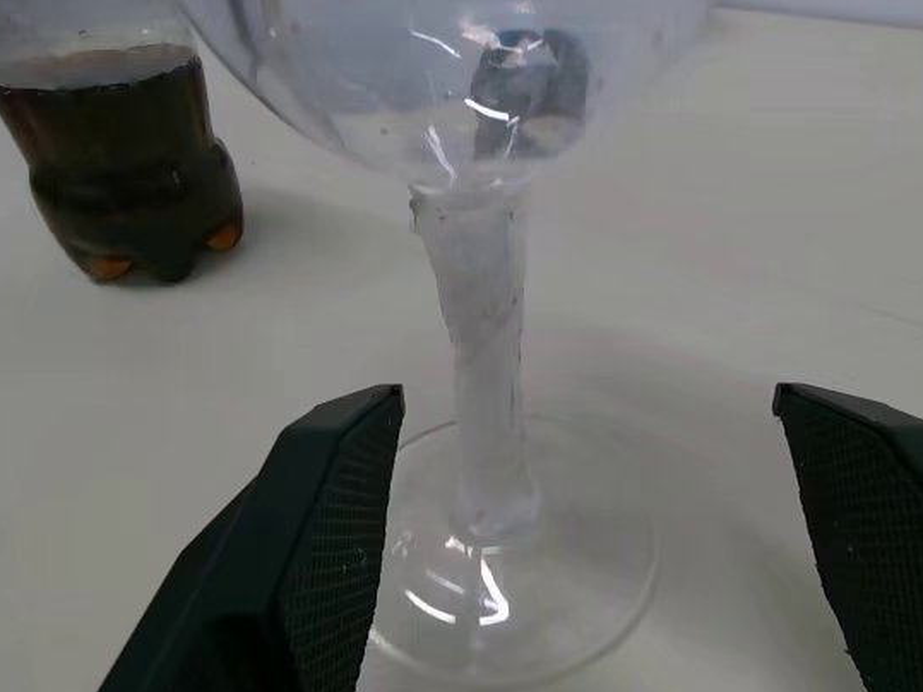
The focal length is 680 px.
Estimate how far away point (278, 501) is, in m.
0.07
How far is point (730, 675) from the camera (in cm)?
11.4
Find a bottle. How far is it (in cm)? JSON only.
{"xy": [95, 84], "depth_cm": 18.4}
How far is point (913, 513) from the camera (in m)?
0.07
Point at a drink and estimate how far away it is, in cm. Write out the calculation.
Position in the image: (132, 178)
Edge pixels: (85, 53), (155, 278)
Size in the image = √((155 - 85)² + (278 - 53)²) = 236 px
True size ≈ 6.9 cm
Distance from the camera = focal length · true size / size in the image = 680 · 6.9 / 236 = 19.9 cm
